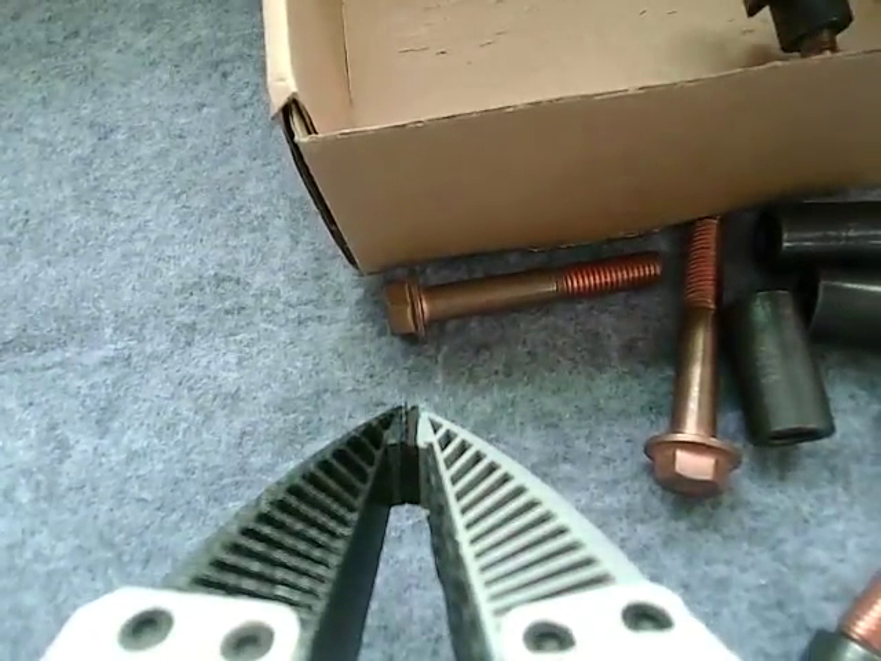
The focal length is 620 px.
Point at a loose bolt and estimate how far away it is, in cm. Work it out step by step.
Position in the image: (523, 292)
Edges: (387, 310), (658, 279)
Size in the image = sqrt((658 - 387)^2 + (310 - 279)^2) = 273 px
True size ≈ 6.8 cm
Depth = focal length * true size / size in the image = 620 * 6.8 / 273 = 15.4 cm
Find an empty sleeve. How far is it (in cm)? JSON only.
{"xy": [779, 365], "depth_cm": 13.2}
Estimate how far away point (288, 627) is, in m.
0.069
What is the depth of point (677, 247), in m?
0.164
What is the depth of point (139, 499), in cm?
15.0
